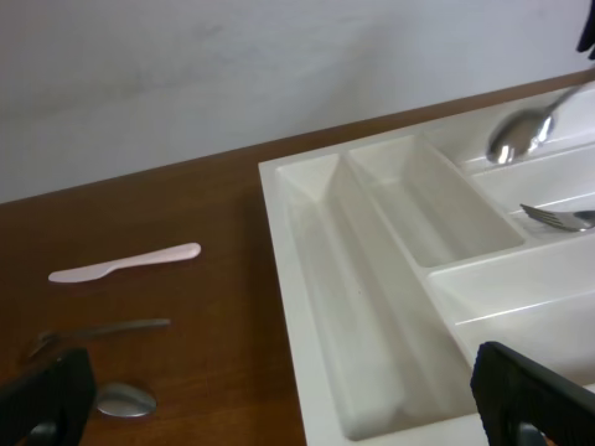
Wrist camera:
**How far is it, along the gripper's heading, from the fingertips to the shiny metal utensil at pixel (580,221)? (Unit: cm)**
around 23.3 cm

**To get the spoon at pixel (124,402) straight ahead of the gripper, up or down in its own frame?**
down

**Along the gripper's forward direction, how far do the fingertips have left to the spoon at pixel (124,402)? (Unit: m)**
around 0.125 m

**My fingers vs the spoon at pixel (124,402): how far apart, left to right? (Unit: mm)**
113 mm to the left

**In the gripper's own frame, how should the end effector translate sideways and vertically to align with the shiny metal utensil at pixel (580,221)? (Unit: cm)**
24.9 cm to the right; 7.4 cm down

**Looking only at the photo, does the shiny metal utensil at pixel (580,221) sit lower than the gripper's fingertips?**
no

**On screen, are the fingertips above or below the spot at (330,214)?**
below

